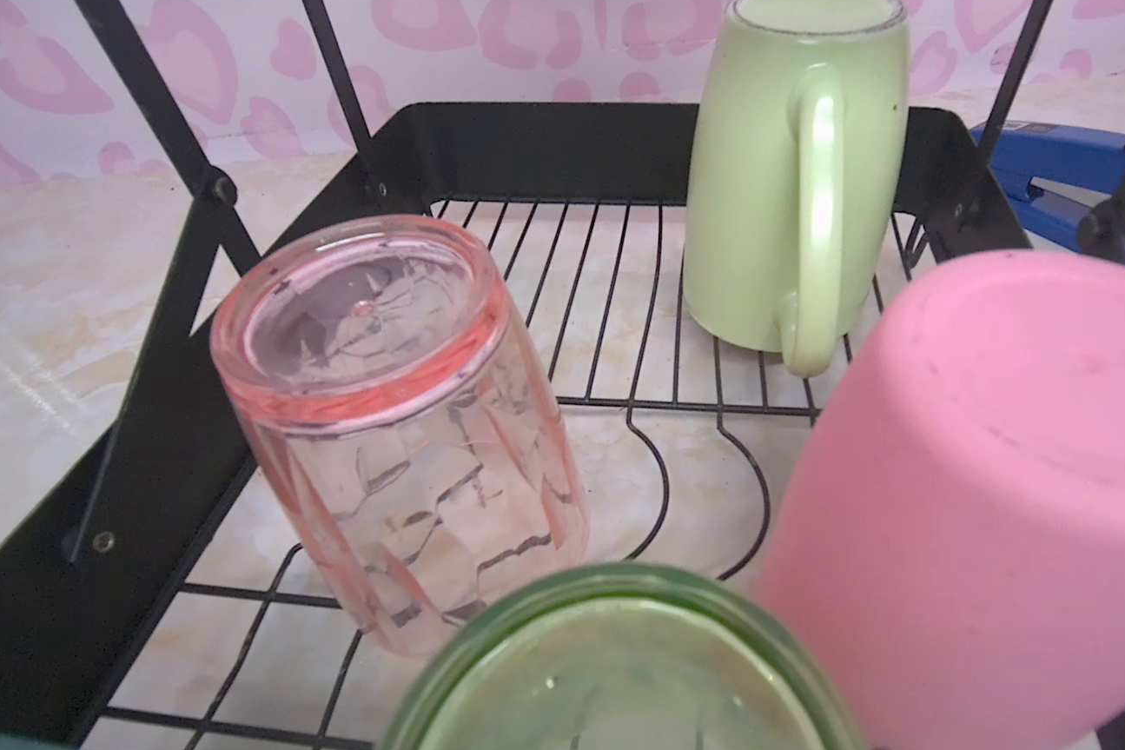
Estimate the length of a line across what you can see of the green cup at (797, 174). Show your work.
Physical size: about 7.4 cm
Endpoints: (693, 157), (894, 190)
Size in pixels = sqrt((894 - 693)^2 + (190 - 157)^2) = 204 px
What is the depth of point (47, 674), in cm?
15.5
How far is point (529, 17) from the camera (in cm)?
43.0
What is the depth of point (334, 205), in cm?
25.9
